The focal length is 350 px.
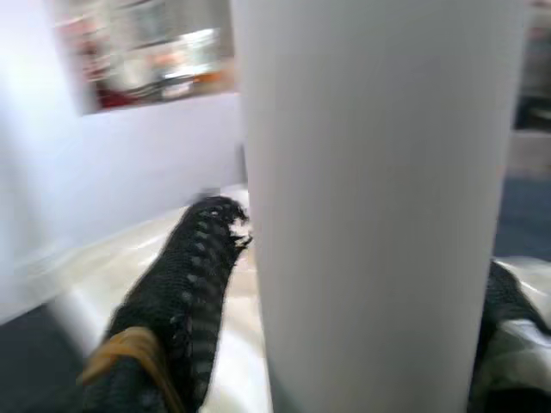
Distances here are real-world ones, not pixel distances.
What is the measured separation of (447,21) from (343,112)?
14mm

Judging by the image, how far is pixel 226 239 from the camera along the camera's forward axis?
0.081m

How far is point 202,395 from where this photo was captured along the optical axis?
61 millimetres

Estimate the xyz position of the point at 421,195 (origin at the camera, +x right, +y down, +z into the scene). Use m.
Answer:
(0.018, -0.001, 0.043)

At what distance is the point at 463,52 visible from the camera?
0.038 m

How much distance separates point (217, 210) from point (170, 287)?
0.031 meters

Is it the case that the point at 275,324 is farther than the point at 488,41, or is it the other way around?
the point at 275,324

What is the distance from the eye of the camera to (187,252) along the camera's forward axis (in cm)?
6.9

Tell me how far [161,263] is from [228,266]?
0.018 m

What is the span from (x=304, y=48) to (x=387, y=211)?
22 millimetres

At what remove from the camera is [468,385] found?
0.197 ft

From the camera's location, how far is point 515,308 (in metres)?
0.060

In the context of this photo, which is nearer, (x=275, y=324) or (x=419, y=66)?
(x=419, y=66)

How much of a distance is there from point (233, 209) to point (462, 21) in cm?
6.6

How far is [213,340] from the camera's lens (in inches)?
2.39

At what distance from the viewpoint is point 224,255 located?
0.078 metres

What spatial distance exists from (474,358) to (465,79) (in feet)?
0.162

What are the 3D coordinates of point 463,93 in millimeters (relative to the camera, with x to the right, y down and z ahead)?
(21, -12, 39)

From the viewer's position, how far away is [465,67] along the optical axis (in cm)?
3.8

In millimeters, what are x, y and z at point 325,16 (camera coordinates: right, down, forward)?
(6, -20, 37)
